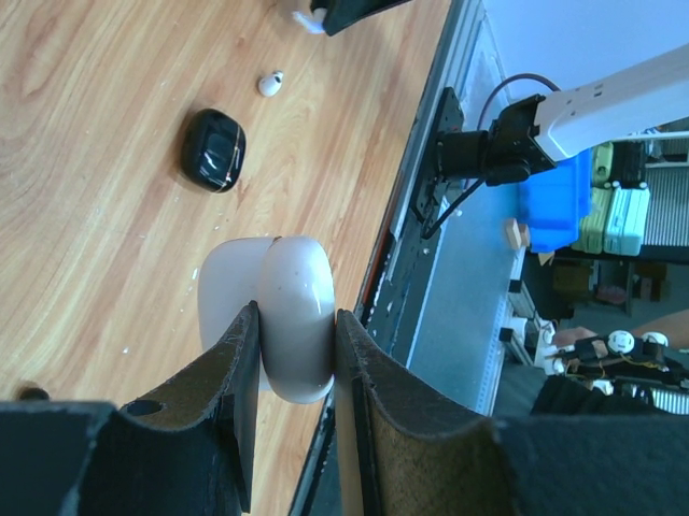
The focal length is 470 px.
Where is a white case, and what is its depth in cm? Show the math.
Pixel: (626, 226)
Endpoints: (621, 255), (632, 189)
Size in pixels = √((632 - 621)² + (255 - 189)²) = 67 px
Actual size ≈ 52.8 cm
Depth = focal length · actual size / size in pixels = 470 · 52.8 / 67 = 370.4 cm
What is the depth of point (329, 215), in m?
0.455
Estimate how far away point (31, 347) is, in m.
0.248
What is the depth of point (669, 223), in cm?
382.7
